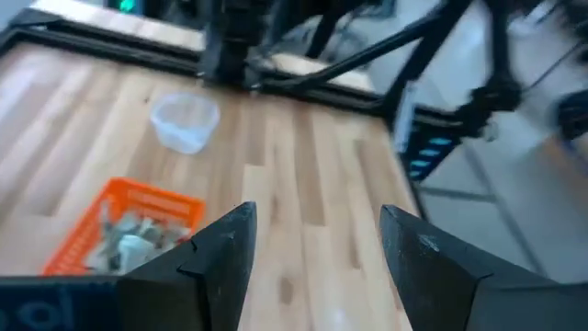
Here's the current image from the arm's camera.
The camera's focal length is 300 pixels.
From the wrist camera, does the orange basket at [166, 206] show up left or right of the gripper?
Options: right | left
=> left
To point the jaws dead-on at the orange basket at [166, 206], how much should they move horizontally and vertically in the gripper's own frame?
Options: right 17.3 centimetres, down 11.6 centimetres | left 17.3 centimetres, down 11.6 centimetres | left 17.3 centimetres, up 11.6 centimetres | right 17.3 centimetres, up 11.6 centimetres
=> left 17.3 centimetres, down 11.6 centimetres
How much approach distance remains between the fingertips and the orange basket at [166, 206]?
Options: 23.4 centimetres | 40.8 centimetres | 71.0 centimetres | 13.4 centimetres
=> 23.4 centimetres
